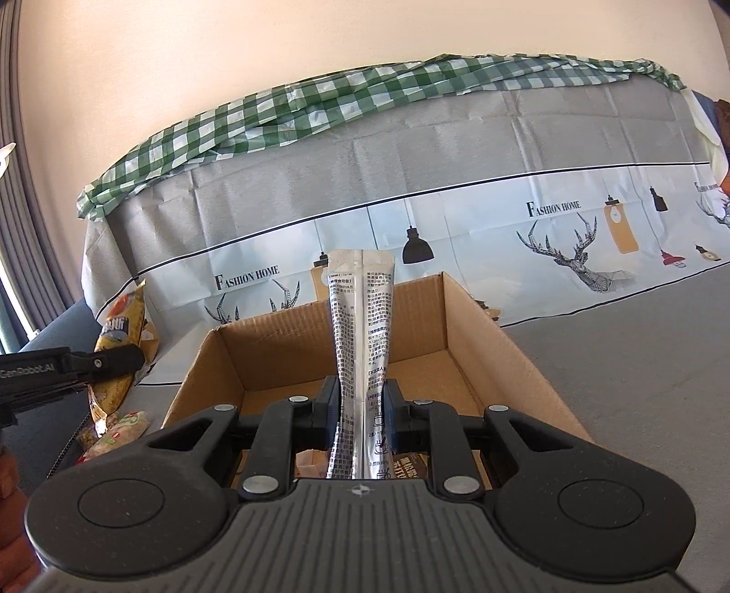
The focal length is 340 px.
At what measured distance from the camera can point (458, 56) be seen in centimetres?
53.5

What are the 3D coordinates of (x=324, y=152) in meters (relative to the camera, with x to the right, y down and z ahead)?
(-0.070, -0.284, 0.579)

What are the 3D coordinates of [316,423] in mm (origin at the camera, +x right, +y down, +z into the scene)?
(-13, 33, 91)

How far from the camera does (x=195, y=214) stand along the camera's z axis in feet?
1.96

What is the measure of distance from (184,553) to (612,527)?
0.227 ft

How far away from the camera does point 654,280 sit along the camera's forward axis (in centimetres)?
46.0

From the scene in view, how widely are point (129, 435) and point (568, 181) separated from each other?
0.89m

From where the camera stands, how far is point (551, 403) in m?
0.19

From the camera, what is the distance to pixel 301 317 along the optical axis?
0.38 m

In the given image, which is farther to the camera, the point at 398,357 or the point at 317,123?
the point at 317,123

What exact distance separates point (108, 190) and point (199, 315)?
13.33 inches

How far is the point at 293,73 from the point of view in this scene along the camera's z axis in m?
0.63

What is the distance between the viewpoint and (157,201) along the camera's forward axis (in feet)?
1.92

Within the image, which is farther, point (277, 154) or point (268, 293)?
point (268, 293)

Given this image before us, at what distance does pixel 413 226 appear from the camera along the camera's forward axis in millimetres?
609

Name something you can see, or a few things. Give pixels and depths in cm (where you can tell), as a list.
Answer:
- dark packet (411, 465)
- long silver sachet (362, 319): 15.8 cm

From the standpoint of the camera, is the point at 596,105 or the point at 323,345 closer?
the point at 323,345

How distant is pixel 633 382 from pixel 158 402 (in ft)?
2.21
